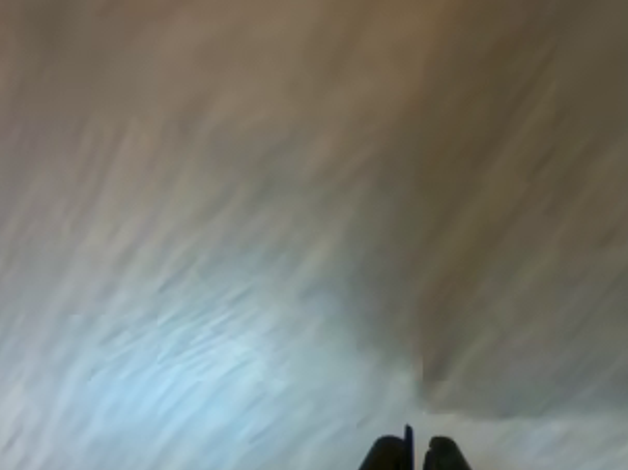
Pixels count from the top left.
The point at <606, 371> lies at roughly ten centimetres from the camera.
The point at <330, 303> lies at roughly eleven centimetres from the camera.
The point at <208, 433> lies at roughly twelve centimetres from the camera.
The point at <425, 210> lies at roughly ten centimetres from the camera.
